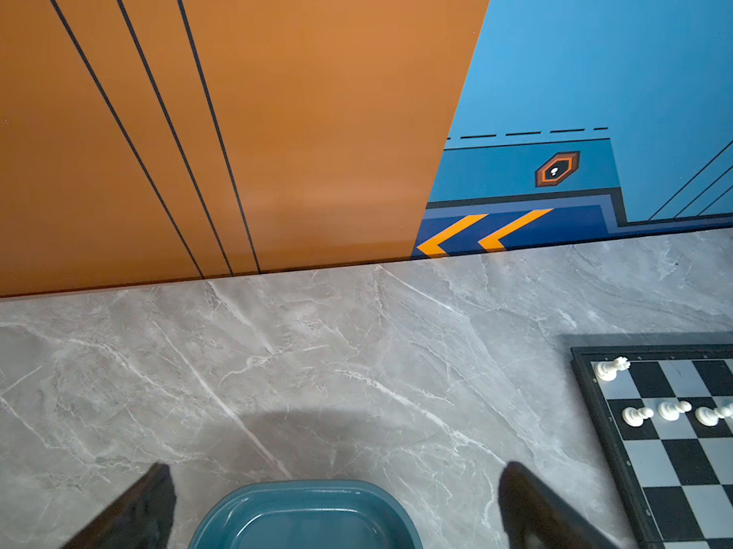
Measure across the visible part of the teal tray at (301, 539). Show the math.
True size ≈ 15.6 cm
Edges: (193, 538), (419, 538)
Apparent size = 419 − 193 = 226 px
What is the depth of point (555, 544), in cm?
7.2
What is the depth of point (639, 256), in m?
0.443
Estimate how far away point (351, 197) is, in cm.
35.8
